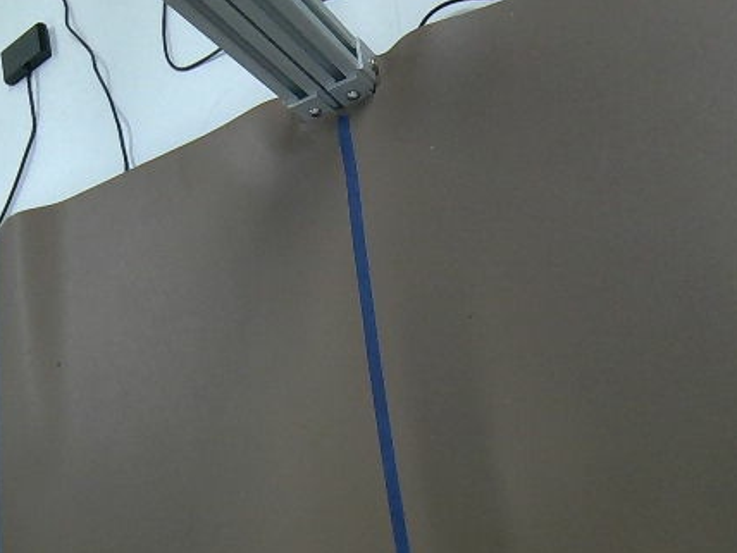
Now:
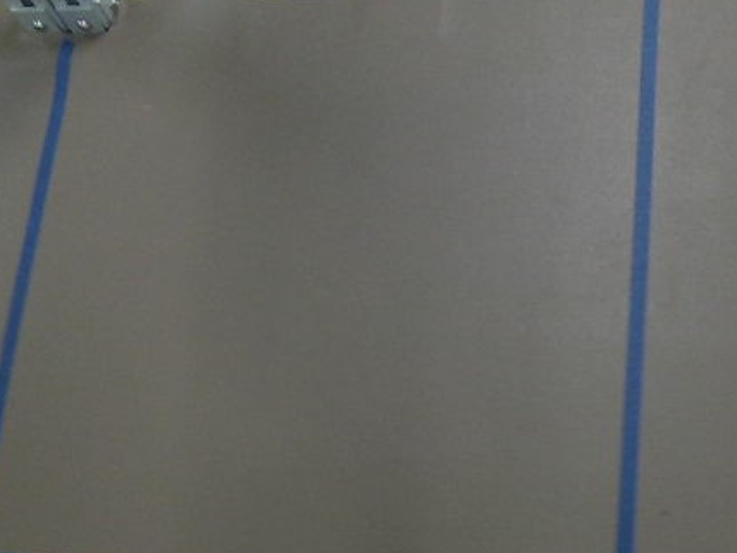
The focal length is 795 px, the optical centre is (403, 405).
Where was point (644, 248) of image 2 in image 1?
out of view
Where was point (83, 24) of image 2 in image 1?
[352, 95]
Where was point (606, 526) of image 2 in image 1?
out of view
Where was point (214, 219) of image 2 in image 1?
[538, 225]
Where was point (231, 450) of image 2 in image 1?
[638, 451]
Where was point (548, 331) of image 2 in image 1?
out of view
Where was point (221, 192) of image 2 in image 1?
[536, 195]
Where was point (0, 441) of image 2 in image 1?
[406, 504]
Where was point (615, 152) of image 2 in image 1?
out of view
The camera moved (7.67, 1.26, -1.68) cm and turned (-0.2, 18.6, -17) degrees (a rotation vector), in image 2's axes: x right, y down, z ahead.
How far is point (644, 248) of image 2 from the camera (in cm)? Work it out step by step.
In image 1: out of view, so can't triangulate
Depth ≈ 48.5 cm
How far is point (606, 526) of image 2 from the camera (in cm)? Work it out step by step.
In image 1: out of view, so can't triangulate
Depth ≈ 45.3 cm
